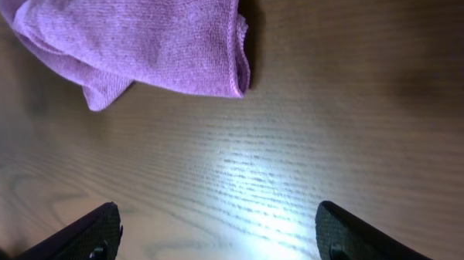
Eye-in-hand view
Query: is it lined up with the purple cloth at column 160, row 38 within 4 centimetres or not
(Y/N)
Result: N
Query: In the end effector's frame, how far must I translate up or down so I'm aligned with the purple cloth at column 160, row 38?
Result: 5.8 centimetres up
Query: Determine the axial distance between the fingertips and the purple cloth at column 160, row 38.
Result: 10.1 centimetres
